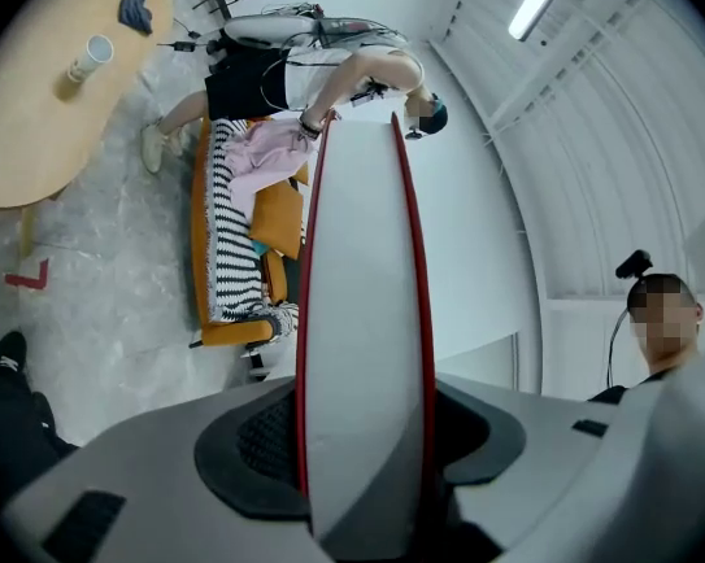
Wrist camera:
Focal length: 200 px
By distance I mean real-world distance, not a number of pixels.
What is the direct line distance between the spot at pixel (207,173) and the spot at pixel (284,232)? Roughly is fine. They're about 0.6 m apart.
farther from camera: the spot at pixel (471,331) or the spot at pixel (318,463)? The spot at pixel (471,331), I'd say.
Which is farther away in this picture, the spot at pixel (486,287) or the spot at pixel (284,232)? That would be the spot at pixel (486,287).
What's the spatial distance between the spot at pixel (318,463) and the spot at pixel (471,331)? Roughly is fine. It comes to 1.8 m.
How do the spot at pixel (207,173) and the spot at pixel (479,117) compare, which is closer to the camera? The spot at pixel (207,173), by the look of it.
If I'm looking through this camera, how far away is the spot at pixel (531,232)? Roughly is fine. That's 1.4 m.
